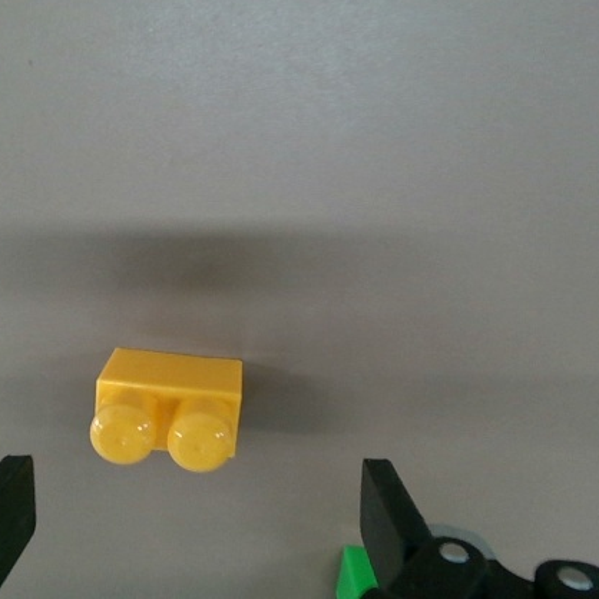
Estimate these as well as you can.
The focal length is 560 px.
(1) Does the yellow block surpass 14 cm in width? Answer yes or no.
Solution: No
(2) camera to the yellow block distance pls
In cm, please.
Solution: 23.4 cm
